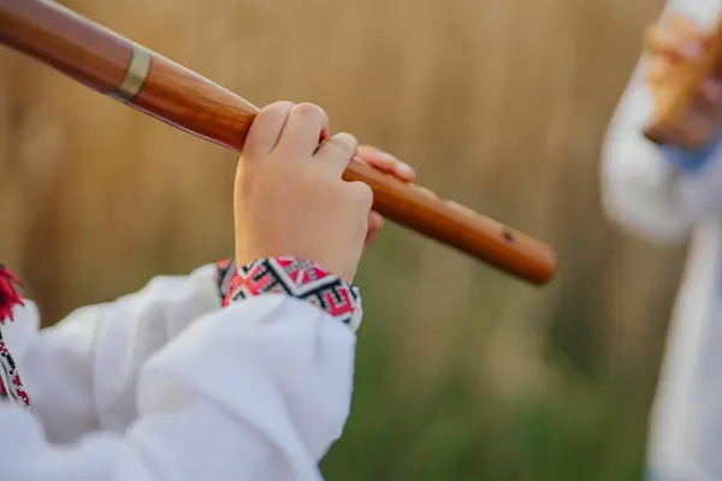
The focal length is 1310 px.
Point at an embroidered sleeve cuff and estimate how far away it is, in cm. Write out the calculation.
Location: (290, 285)
Opposite edges: (218, 271), (360, 300)
Apparent size = sqrt((360 - 218)**2 + (300 - 271)**2) = 145 px
Real size ~ 6.0 cm
Distance from the camera = focal length * real size / apparent size = 1310 * 6.0 / 145 = 54.2 cm
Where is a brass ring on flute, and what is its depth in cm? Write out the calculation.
Location: (135, 75)
Opposite edges: (123, 101), (145, 49)
Apparent size = sqrt((145 - 123)**2 + (101 - 49)**2) = 56 px
Real size ~ 2.4 cm
Distance from the camera = focal length * real size / apparent size = 1310 * 2.4 / 56 = 56.1 cm
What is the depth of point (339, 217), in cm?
55.9
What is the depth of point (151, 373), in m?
0.526
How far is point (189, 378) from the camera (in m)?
0.516
